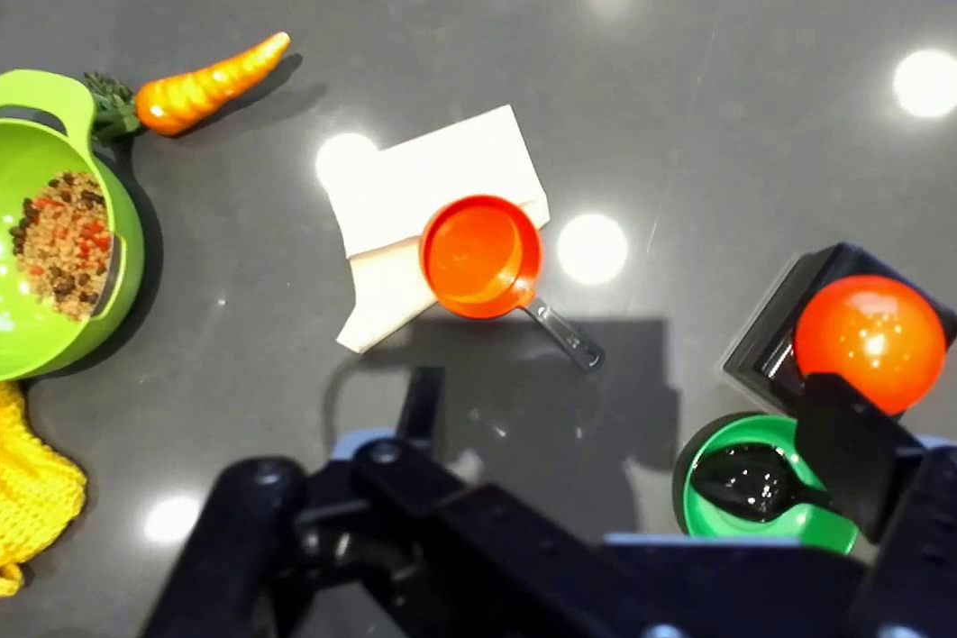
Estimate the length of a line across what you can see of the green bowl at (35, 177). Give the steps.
Real span ≈ 22.6 cm
Edge pixels: (35, 70), (35, 374)
Apparent span = 374 − 70 = 304 px
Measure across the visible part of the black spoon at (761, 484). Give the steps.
Real span ≈ 5.7 cm
Edge pixels: (757, 443), (766, 521)
Apparent span = √((766 − 757)² + (521 − 443)²) = 79 px
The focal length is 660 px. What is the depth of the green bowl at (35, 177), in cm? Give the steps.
Depth = focal length × real span ÷ apparent span = 660 × 22.6 ÷ 304 = 49.1 cm
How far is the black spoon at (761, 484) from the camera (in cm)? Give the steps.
Depth = focal length × real span ÷ apparent span = 660 × 5.7 ÷ 79 = 47.6 cm
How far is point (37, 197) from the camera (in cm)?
54.2
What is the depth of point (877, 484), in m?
0.129
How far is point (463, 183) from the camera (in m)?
0.545
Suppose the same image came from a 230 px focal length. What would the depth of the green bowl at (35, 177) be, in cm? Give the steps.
Depth = focal length × real span ÷ apparent span = 230 × 22.6 ÷ 304 = 17.1 cm
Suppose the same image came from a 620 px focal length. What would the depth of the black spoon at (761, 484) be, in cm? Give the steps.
Depth = focal length × real span ÷ apparent span = 620 × 5.7 ÷ 79 = 44.7 cm
